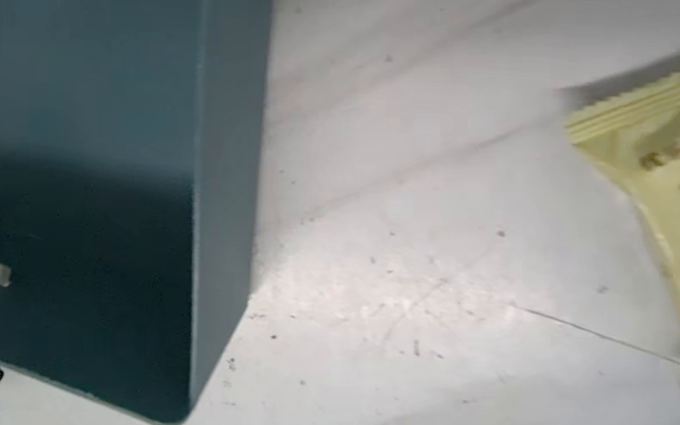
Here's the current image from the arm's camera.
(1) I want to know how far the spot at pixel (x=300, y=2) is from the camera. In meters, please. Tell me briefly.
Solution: 0.179 meters or so.
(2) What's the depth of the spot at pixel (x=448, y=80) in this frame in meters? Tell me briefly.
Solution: Looks like 0.181 meters.
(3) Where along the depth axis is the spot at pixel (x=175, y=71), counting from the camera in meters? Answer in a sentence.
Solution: The spot at pixel (x=175, y=71) sits about 0.191 meters away.
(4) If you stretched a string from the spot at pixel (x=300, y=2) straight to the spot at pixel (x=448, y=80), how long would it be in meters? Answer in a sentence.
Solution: I get 0.051 meters.
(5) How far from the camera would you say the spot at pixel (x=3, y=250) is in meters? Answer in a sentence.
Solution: It's about 0.213 meters away.
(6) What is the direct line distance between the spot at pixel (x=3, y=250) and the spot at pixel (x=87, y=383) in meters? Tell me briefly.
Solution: Close to 0.086 meters.
